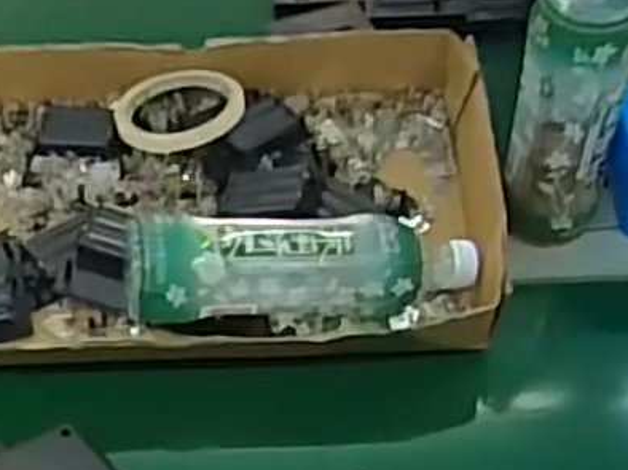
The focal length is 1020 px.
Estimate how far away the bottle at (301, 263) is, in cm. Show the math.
Opposite edges: (127, 272), (480, 268)
Real size ≈ 22.1 cm
Size in pixels = sqrt((480 - 127)^2 + (272 - 268)^2) = 353 px
Depth = focal length * real size / size in pixels = 1020 * 22.1 / 353 = 63.9 cm
